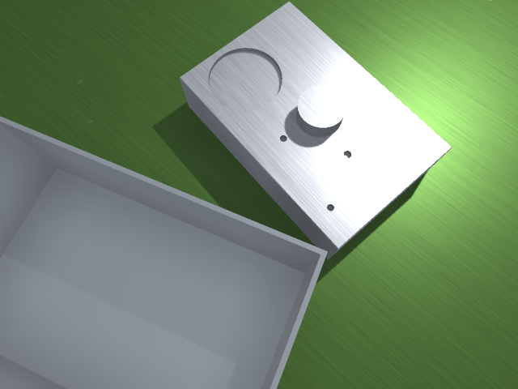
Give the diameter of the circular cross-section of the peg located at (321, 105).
1.2 inches

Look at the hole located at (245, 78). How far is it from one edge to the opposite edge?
1.9 inches

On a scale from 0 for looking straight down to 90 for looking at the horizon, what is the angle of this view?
19°

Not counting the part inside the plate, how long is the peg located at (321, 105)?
0.5 inches

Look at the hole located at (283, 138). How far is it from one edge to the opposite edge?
0.2 inches

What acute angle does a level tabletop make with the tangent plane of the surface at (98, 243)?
0°

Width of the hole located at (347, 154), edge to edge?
0.2 inches

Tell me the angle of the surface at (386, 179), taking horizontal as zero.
0°

